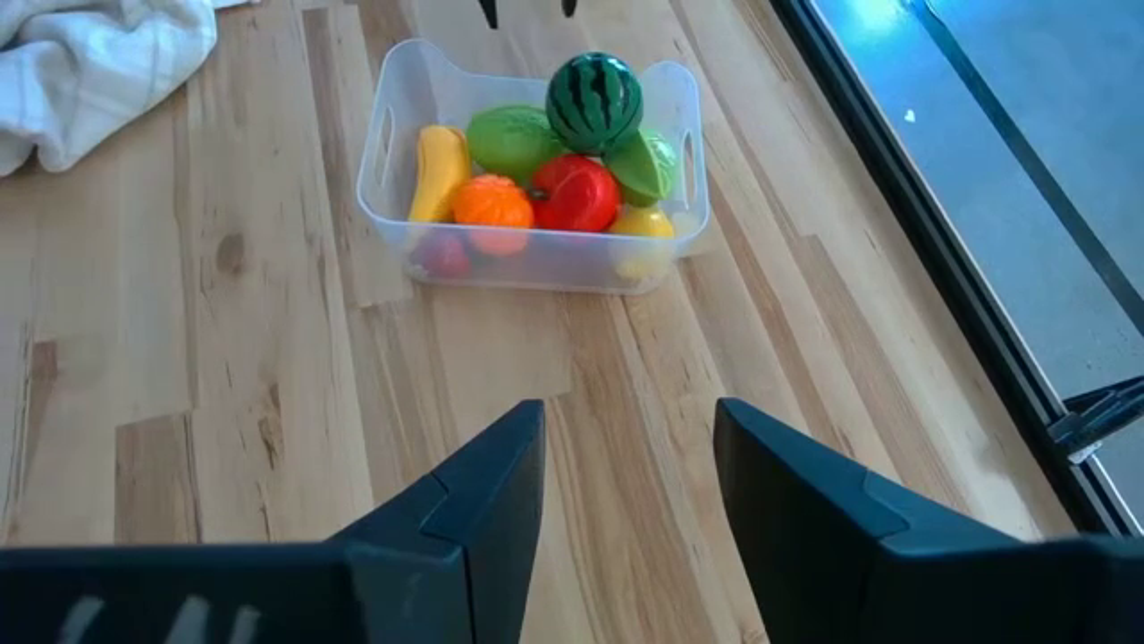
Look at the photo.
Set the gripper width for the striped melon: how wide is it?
About 2.4 in.

